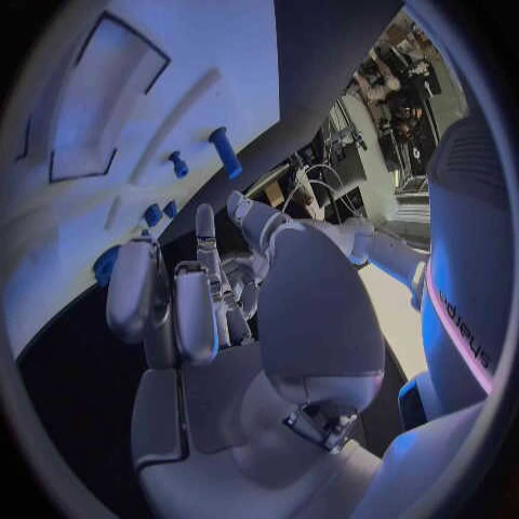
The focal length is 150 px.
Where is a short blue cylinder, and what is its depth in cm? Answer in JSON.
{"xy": [218, 137], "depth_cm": 12.7}
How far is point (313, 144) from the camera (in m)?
0.555
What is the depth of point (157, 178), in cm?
12.6
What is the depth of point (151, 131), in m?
0.075
